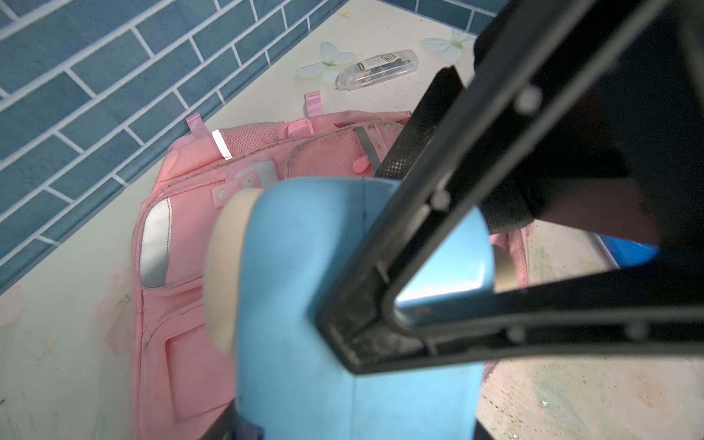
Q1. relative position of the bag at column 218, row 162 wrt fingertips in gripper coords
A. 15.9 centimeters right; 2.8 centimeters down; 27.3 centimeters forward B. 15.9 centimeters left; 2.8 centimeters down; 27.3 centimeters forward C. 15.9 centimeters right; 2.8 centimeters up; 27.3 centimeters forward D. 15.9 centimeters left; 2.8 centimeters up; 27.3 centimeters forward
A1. D

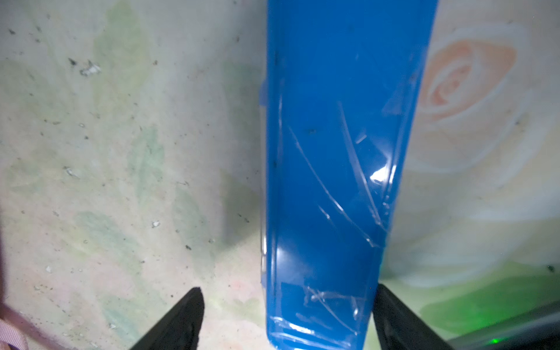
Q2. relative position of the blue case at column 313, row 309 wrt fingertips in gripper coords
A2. 1.4 centimeters right; 0.2 centimeters down; 0.5 centimeters back

